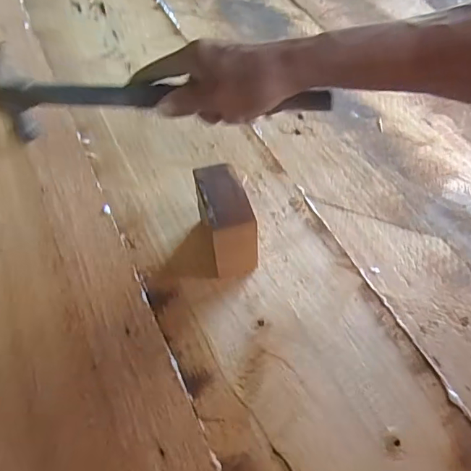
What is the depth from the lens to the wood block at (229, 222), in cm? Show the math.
Edge pixels: (210, 165), (245, 276)
Physical size across the view ≈ 10.6 cm
Size in pixels = √((245 − 210)² + (276 − 165)²) = 116 px
Focal length ≈ 460 px
Depth = focal length × physical size ÷ size in pixels = 460 × 10.6 ÷ 116 = 42.0 cm
